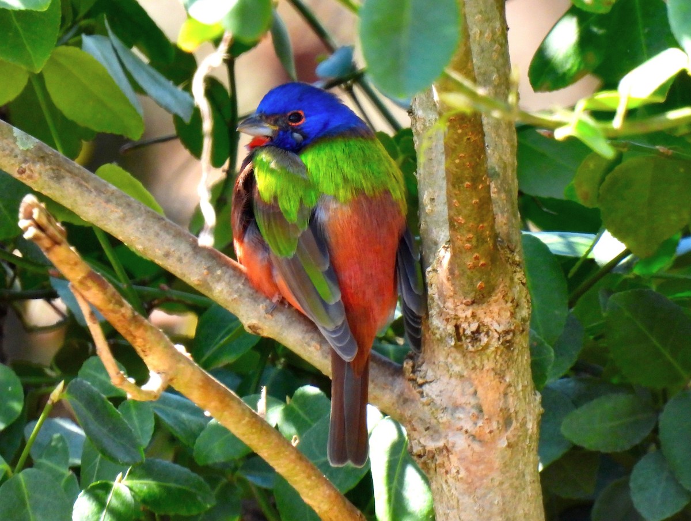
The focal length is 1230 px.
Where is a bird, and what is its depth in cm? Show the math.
Position in the image: (327, 237)
Edges: (291, 85), (363, 463)
Size in the image = √((363 - 291)² + (463 - 85)²) = 385 px
Physical size ≈ 12.6 cm
Depth = focal length · physical size / size in the image = 1230 · 12.6 / 385 = 40.3 cm
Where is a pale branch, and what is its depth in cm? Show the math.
Position in the image: (207, 134)
Edges: (204, 244), (223, 33)
Size in the image = √((223 - 204)² + (244 - 33)²) = 212 px
Physical size ≈ 5.7 cm
Depth = focal length · physical size / size in the image = 1230 · 5.7 / 212 = 33.1 cm
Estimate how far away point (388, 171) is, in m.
0.41
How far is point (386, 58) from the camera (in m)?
0.23
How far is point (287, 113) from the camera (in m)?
0.47
